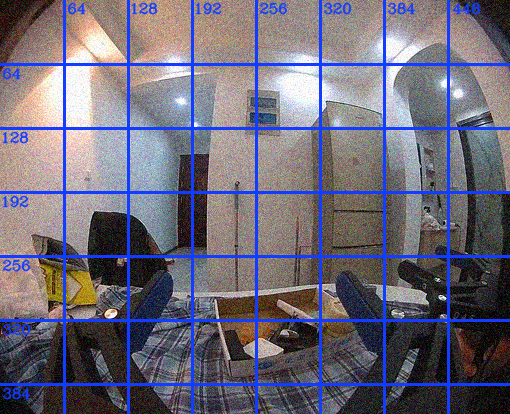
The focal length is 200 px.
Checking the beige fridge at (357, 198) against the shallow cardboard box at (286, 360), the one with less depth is the shallow cardboard box.
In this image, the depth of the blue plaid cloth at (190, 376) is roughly 0.180 m.
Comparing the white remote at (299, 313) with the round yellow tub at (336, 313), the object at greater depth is the white remote.
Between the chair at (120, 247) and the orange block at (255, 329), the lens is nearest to the orange block.
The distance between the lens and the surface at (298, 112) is 1.697 m.
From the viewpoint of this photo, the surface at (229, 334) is 0.259 m away.
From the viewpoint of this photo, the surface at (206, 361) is 0.227 m away.
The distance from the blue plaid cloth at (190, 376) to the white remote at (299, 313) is 0.205 m.
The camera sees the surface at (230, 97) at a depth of 1.674 m.
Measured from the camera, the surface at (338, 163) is 1.226 m away.
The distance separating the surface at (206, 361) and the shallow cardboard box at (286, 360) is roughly 0.119 m.
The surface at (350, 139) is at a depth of 1.217 m.
